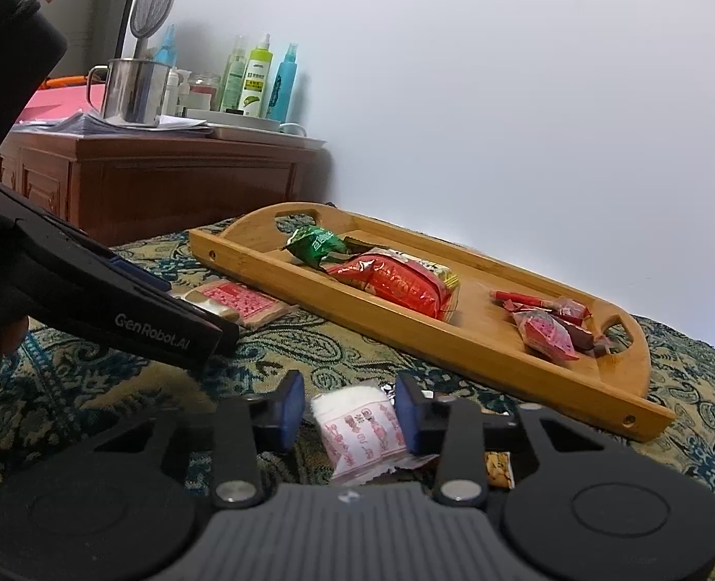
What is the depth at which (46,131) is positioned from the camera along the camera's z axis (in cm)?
34.3

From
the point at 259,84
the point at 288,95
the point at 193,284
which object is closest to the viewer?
the point at 193,284

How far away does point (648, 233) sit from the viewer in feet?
1.731

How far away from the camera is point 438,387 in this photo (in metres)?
0.209

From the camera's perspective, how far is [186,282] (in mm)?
273

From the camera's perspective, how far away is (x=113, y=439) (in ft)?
0.224

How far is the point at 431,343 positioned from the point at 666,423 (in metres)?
0.161

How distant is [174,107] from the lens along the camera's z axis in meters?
0.563

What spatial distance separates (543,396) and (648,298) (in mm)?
541

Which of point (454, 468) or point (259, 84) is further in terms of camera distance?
point (259, 84)

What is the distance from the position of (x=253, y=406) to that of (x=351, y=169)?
701mm

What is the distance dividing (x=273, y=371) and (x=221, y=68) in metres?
0.909

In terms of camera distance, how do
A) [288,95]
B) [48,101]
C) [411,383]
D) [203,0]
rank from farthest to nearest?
[203,0], [288,95], [48,101], [411,383]

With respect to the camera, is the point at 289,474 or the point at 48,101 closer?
the point at 289,474

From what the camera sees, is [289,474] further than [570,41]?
No

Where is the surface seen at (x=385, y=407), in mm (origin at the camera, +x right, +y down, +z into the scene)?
(10, 43, 137)

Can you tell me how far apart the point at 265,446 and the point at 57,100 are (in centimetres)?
65.6

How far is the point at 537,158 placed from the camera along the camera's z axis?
58.8cm

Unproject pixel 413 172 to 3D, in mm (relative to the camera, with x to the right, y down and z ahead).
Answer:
(105, -219, 689)

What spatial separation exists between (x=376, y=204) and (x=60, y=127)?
564 mm

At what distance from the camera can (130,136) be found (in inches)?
13.75

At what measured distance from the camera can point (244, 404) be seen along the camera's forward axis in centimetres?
9.0

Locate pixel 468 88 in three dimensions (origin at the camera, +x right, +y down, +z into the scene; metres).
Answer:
(0.200, -0.360, 0.605)
